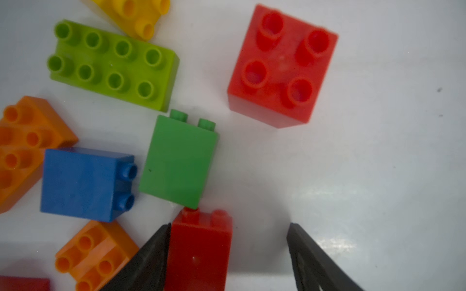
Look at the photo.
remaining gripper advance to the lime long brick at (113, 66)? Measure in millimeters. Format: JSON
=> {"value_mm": 32}
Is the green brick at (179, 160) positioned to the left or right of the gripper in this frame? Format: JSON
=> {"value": "left"}
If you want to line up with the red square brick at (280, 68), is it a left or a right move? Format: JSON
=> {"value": "right"}
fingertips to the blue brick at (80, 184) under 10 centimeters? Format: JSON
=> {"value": true}
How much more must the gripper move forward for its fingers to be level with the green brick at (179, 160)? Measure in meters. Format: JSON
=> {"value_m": 0.007}
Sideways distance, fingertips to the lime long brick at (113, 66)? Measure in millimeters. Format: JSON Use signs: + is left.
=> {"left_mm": 62}
